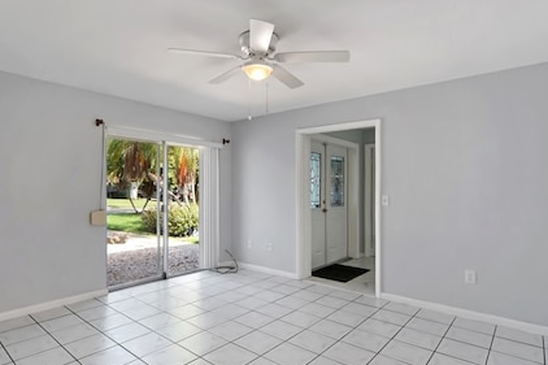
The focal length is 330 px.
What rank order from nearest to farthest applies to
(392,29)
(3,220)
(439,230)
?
(392,29) < (3,220) < (439,230)

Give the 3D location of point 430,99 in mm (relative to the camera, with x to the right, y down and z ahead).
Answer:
(1684, -912, 3746)

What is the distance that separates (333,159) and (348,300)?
96.3 inches

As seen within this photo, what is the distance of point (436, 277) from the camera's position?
12.2ft

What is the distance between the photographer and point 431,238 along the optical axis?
376 centimetres

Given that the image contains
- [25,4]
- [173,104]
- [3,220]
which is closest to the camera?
[25,4]

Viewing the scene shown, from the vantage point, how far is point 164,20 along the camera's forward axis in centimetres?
216

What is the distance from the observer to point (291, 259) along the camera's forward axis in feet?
16.1

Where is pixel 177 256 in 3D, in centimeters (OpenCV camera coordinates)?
(-166, 125, 562)

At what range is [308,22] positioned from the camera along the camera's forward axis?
2.26m

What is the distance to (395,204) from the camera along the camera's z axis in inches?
157

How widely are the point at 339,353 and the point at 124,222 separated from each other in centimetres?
329

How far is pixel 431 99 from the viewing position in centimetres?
374

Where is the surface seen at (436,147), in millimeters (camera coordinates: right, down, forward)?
(1728, -384, 3716)

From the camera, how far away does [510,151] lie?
131 inches

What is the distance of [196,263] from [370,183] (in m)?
3.34

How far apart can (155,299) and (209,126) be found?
8.73ft

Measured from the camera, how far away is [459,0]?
6.81 feet

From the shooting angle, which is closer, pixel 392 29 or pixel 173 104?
pixel 392 29

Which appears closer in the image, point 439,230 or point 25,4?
point 25,4

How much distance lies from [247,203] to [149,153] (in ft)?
5.57

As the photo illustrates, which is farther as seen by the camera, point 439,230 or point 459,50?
point 439,230

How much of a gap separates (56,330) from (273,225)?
2.97 metres
